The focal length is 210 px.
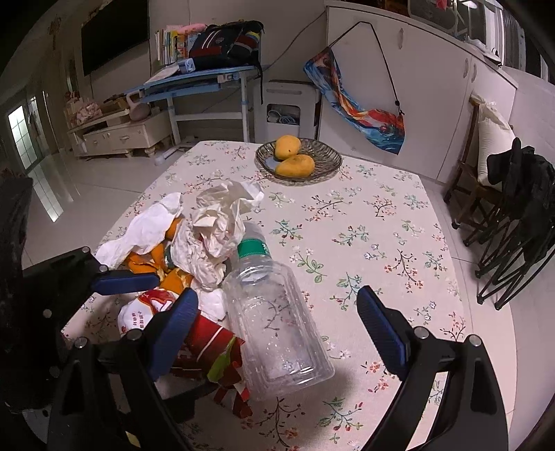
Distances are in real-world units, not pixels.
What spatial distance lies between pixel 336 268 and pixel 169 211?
0.212 metres

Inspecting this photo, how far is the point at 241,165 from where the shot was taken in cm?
36.8

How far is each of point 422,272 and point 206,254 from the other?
244mm

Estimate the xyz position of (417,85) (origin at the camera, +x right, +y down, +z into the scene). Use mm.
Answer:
(714, -754, 715)

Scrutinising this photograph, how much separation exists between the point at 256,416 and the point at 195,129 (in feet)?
5.824

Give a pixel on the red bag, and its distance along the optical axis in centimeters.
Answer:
(205, 343), 11.0 centimeters

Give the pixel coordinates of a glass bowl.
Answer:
(326, 156)

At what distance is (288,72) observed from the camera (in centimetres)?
105.7

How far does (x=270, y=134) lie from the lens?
1192 mm

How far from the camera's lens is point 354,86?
84.4 centimetres

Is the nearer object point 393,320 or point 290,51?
point 393,320

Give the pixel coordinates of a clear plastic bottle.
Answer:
(278, 323)

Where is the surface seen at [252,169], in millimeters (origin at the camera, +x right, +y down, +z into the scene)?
(-44, -111, 359)

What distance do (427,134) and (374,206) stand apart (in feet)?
3.428

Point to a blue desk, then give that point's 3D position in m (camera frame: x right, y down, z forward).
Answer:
(194, 83), at (-0.435, -0.786, 0.856)

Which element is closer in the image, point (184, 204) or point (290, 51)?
point (184, 204)

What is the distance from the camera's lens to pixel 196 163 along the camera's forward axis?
37.5 centimetres

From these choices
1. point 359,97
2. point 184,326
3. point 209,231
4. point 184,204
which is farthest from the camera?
point 359,97

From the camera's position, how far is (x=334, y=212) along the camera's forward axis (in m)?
0.289

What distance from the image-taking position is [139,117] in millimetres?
1158

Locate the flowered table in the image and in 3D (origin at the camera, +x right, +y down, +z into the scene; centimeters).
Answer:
[382,222], at (14.7, -1.5, 27.4)

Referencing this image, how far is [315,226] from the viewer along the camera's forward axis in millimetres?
271
